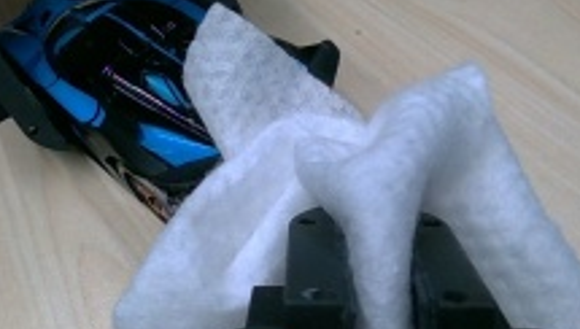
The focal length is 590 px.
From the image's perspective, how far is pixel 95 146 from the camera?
19.4 centimetres

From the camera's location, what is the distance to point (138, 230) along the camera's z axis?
0.607 feet

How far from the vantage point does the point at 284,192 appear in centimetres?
9.9

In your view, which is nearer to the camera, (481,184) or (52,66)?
(481,184)

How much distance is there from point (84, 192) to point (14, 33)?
0.061 m

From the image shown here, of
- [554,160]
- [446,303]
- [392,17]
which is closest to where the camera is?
[446,303]

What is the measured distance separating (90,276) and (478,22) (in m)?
0.165

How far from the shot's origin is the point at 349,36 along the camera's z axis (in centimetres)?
22.9

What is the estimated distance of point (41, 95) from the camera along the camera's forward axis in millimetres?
198

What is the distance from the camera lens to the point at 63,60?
0.639ft

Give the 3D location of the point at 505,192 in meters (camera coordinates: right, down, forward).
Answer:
(0.035, 0.005, 0.094)

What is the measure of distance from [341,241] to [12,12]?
241 millimetres

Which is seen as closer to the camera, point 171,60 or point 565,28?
point 171,60

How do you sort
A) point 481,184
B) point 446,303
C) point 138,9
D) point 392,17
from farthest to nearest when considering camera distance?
point 392,17, point 138,9, point 481,184, point 446,303

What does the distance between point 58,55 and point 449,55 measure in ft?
0.442

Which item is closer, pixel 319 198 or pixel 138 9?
pixel 319 198

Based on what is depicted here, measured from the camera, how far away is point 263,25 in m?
0.241

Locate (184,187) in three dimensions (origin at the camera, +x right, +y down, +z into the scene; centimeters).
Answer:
(-3.0, 0.7, 17.1)

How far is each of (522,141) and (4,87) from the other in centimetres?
16.3

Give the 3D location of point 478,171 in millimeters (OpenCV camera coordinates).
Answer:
(31, 1, 95)

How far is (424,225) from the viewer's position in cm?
9.4

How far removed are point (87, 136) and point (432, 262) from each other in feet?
0.463

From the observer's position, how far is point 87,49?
0.194 m
